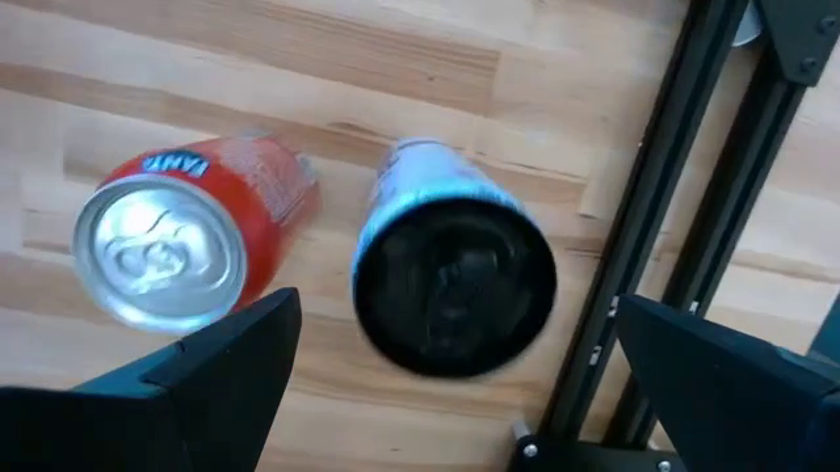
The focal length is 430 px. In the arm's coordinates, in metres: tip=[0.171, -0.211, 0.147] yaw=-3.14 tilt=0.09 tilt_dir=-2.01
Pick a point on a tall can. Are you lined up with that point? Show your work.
Tall can: pixel (453, 286)
Going straight down, the gripper lands at: (465, 301)
Offset right in the picture ~ -0.003 m
Offset up in the picture ~ 0.004 m
Picture right, in the arm's axes = (cos(yaw), sin(yaw)) = (cos(-3.14), sin(-3.14)) = (-1.000, -0.002)
Picture up, in the arm's axes = (-sin(yaw), cos(yaw)) = (0.002, -1.000)
Move = offset right * picture right + offset up * picture up = -0.003 * (-1.000, -0.002) + 0.004 * (0.002, -1.000) = (0.003, -0.004) m
New position = tip + move = (0.171, -0.211) + (0.003, -0.004) = (0.174, -0.215) m
Length of the move = sqrt(0.003**2 + (-0.004)**2) = 0.005 m
Lined up (within 0.02 m)? 0.005 < 0.02, so yes
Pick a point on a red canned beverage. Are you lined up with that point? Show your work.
Red canned beverage: pixel (193, 214)
Going straight down, the gripper lands at: (465, 301)
Offset right in the picture ~ -0.084 m
Offset up in the picture ~ 0.017 m
Picture right, in the arm's axes = (cos(yaw), sin(yaw)) = (cos(-3.14), sin(-3.14)) = (-1.000, -0.002)
Picture up, in the arm's axes = (-sin(yaw), cos(yaw)) = (0.002, -1.000)
Move = offset right * picture right + offset up * picture up = -0.084 * (-1.000, -0.002) + 0.017 * (0.002, -1.000) = (0.084, -0.017) m
New position = tip + move = (0.171, -0.211) + (0.084, -0.017) = (0.255, -0.228) m
Length of the move = sqrt(0.084**2 + (-0.017)**2) = 0.086 m
Lined up (within 0.02 m)? 0.086 >= 0.02, so no
